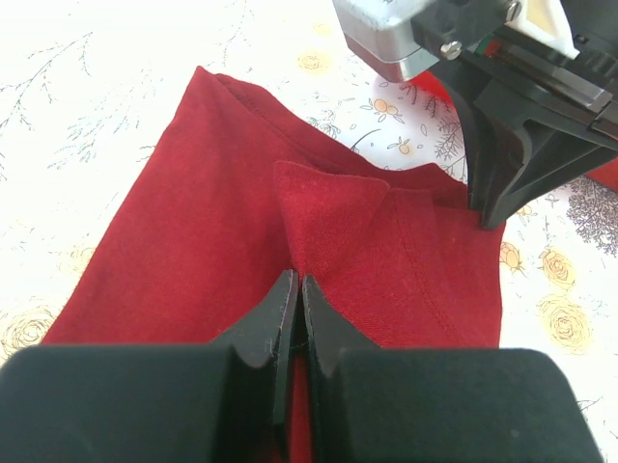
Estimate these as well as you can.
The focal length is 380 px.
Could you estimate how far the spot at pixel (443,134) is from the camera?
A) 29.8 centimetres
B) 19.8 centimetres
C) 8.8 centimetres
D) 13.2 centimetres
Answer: A
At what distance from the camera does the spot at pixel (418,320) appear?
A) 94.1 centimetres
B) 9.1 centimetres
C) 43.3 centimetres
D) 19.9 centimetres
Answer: D
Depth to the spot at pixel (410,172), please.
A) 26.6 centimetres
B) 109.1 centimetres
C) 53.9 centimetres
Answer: A
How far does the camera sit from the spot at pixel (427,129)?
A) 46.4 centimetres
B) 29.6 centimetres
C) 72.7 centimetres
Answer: B
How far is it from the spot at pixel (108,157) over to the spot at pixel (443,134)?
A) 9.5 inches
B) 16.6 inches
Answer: A
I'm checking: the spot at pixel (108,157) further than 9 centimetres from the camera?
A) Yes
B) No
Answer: A
